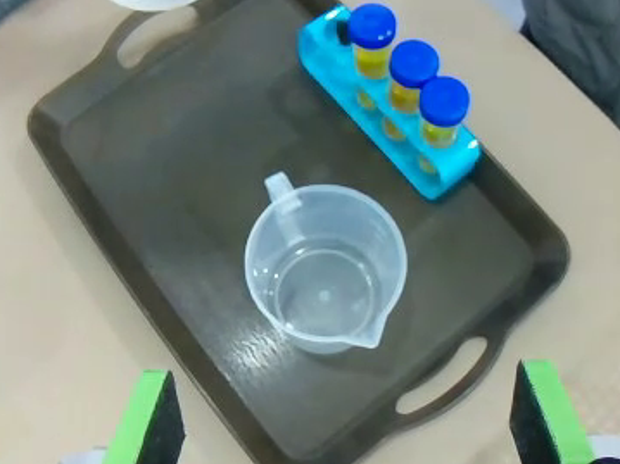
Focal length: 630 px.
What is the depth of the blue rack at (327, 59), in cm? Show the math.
Real size ~ 17.6 cm
Edge pixels: (307, 24), (462, 179)
Apparent size = sqrt((462 - 307)**2 + (179 - 24)**2) = 219 px
Distance from the camera = focal length * real size / apparent size = 630 * 17.6 / 219 = 50.6 cm
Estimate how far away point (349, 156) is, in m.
0.511
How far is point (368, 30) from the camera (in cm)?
42.1
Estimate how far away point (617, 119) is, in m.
0.633
